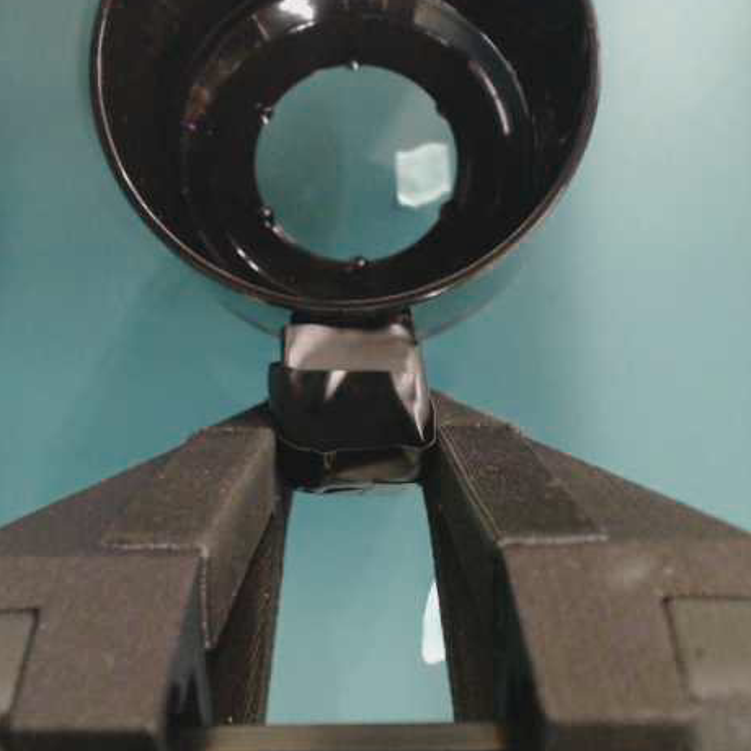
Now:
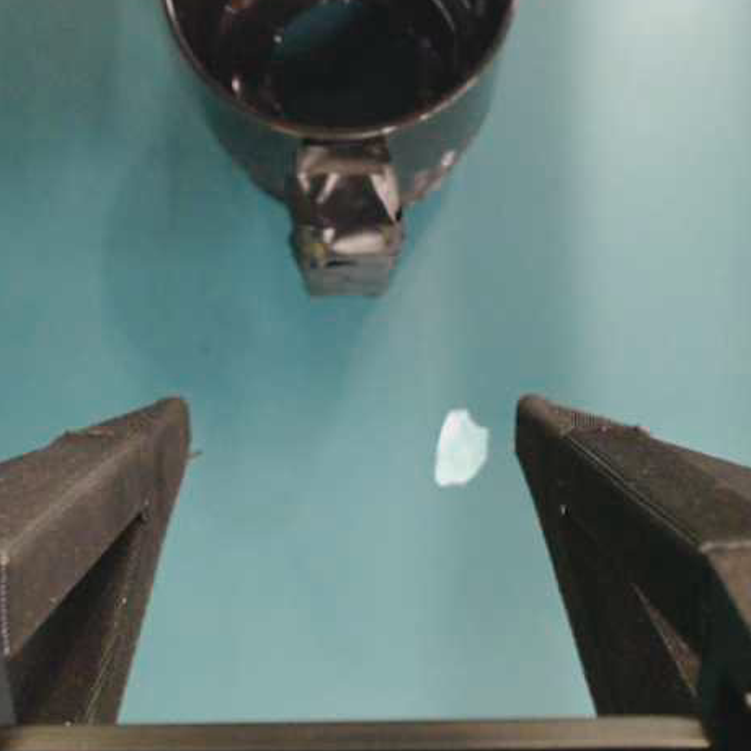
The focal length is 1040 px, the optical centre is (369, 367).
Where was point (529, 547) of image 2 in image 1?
hidden
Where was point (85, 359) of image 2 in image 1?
hidden
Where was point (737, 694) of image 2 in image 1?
on the gripper
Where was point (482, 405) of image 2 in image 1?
hidden
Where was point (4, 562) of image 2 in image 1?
on the gripper
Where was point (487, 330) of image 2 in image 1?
hidden
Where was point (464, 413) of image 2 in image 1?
hidden
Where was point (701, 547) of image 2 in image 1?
on the gripper
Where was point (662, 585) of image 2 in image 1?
on the gripper
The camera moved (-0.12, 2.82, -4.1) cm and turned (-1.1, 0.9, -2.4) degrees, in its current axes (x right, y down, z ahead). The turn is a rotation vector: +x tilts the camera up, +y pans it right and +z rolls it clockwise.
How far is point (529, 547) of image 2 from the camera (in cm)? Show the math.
In image 1: hidden, so can't triangulate
Depth by eye ≈ 24.2 cm
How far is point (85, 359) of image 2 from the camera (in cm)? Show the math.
In image 1: hidden, so can't triangulate
Depth by eye ≈ 24.9 cm
